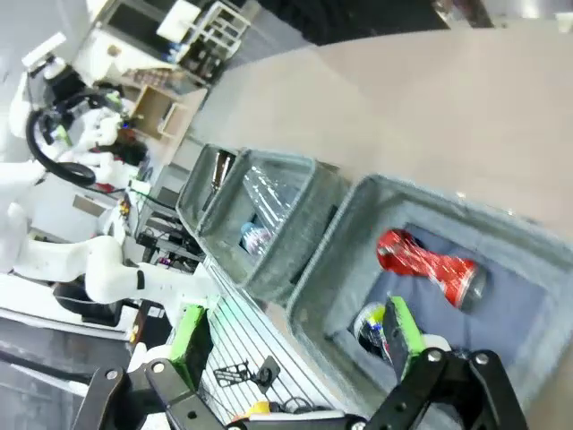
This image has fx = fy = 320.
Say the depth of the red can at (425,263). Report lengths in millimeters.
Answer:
about 319 millimeters
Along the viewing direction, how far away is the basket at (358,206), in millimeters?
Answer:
about 392 millimeters
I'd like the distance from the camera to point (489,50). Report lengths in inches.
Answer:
about 14.8 inches
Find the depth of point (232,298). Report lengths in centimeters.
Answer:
about 92.4 centimeters
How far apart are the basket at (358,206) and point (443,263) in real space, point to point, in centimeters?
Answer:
about 13.0 centimeters
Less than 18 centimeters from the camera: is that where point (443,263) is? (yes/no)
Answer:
no
